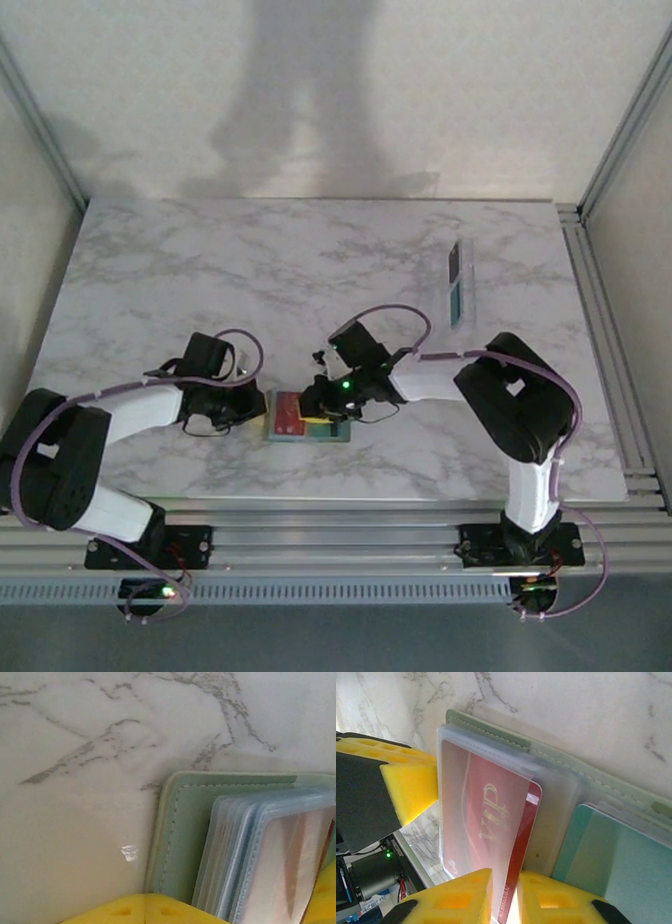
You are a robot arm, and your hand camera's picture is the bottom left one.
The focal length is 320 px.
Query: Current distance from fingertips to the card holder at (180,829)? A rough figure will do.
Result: My estimate: 3cm.
